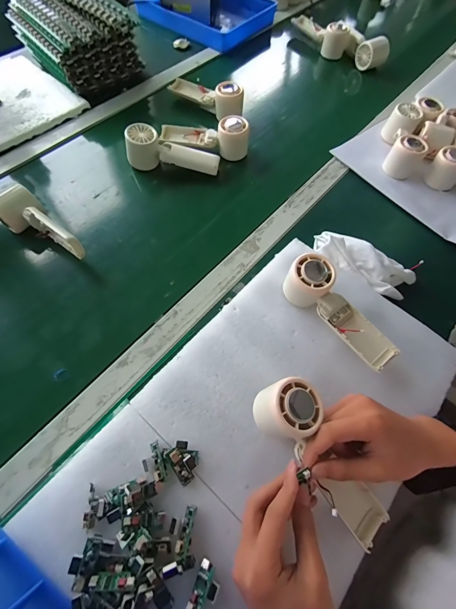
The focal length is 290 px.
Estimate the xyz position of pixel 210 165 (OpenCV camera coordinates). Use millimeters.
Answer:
(-31, -248, 517)

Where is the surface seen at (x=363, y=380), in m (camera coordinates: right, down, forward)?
(0.165, 0.092, 0.353)

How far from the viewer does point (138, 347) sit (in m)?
0.387

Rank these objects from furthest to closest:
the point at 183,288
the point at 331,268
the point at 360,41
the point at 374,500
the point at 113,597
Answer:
the point at 360,41 → the point at 183,288 → the point at 331,268 → the point at 374,500 → the point at 113,597

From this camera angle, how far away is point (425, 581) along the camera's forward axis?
25.3cm

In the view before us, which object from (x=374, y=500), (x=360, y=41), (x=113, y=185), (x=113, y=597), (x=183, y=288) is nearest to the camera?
(x=113, y=597)

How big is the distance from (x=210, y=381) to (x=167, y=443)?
7.9cm

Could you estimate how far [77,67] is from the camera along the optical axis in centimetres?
56.9

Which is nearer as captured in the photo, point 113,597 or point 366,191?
point 113,597

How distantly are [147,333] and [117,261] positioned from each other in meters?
0.131

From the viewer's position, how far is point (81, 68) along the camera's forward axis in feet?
1.881

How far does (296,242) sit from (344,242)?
7.1 cm

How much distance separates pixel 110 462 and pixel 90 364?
134 mm

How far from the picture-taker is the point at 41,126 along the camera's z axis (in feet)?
1.830

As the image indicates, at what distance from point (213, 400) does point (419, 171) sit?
0.569 meters

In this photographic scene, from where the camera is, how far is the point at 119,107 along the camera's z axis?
622 mm

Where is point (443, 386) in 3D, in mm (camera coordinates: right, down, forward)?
(268, 101, 361)

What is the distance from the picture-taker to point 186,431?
31.5cm

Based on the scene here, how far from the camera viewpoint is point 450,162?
50.7cm

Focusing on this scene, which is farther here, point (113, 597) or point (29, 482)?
point (29, 482)

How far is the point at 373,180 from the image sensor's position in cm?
54.1

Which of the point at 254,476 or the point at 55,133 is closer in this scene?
the point at 254,476

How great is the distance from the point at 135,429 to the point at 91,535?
0.094 m
